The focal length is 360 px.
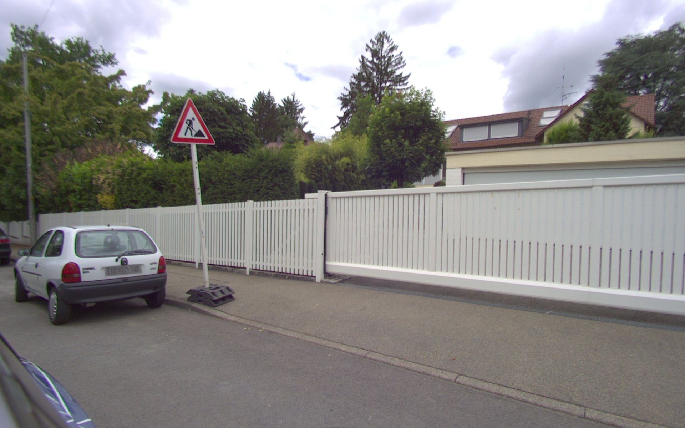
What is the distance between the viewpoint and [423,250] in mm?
5779

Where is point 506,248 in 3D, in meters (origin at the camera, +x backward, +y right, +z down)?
(-5.06, 2.41, 0.49)

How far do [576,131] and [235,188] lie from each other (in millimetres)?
15366

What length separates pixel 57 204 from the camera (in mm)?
16100

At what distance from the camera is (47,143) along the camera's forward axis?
20.4 meters

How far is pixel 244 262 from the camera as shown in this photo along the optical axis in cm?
828

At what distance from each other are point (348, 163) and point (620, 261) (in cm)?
3243

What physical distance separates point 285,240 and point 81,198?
1168 cm

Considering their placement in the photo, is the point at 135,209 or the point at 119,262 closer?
the point at 119,262

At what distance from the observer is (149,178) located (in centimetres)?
1163

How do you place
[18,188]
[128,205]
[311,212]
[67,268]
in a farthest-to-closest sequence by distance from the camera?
[18,188] → [128,205] → [311,212] → [67,268]

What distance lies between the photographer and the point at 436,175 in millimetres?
15958

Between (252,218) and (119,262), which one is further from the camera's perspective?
(252,218)

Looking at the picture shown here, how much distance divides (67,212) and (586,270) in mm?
19376

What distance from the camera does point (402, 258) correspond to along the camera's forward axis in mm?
5978

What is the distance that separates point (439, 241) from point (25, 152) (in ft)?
75.9

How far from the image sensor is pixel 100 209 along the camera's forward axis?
14.1 metres

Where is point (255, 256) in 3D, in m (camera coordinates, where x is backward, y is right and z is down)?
(-8.12, -1.85, 0.98)

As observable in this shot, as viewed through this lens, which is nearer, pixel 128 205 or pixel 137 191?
pixel 137 191

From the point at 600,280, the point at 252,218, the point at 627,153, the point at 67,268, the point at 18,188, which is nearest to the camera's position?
the point at 600,280

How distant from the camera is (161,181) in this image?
457 inches

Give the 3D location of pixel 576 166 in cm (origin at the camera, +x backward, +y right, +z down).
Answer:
(-976, 656, -124)

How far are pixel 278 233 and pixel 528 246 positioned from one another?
15.5ft
